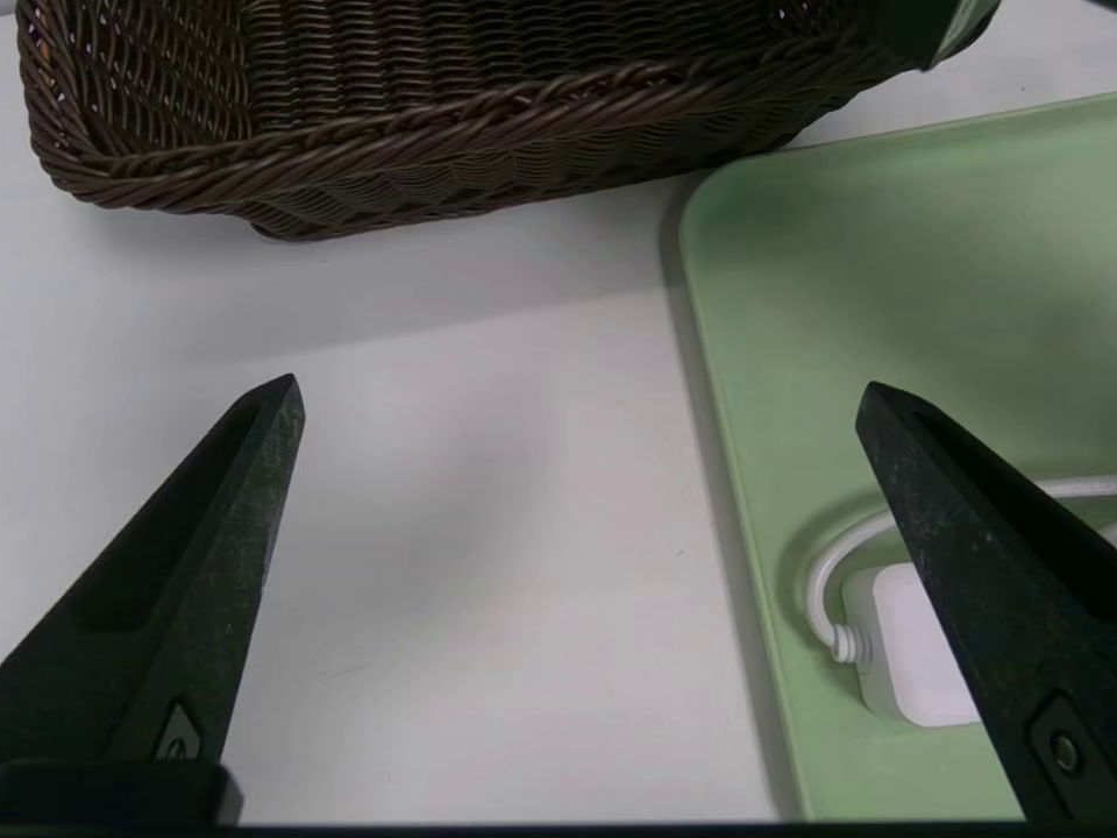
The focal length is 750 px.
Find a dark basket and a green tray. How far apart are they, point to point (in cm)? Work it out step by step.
Dark basket: pixel (157, 118), depth ≈ 27.3 cm
Green tray: pixel (1005, 263), depth ≈ 28.5 cm
Offset across the image ≈ 32.3 cm
Depth offset = 28.5 - 27.3 = 1.2 cm
Straight-line distance = sqrt(offset across the image^2 + depth offset^2) = sqrt(32.3^2 + 1.2^2) = 32.3 cm
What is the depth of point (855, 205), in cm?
29.9
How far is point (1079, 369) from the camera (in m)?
0.271
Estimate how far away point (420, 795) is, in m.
0.258
